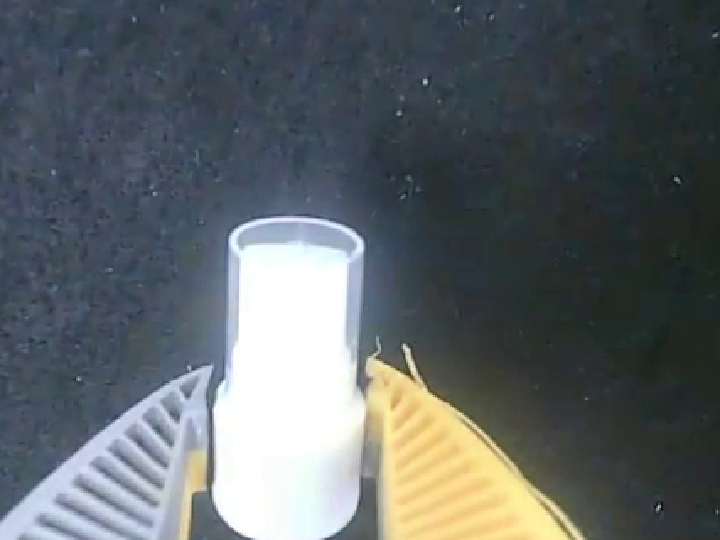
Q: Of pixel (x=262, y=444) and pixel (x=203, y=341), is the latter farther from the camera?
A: Yes.
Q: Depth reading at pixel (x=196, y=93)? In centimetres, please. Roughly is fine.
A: 13
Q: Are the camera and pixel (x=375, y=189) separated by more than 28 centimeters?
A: No.
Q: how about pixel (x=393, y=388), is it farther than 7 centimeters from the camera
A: Yes.
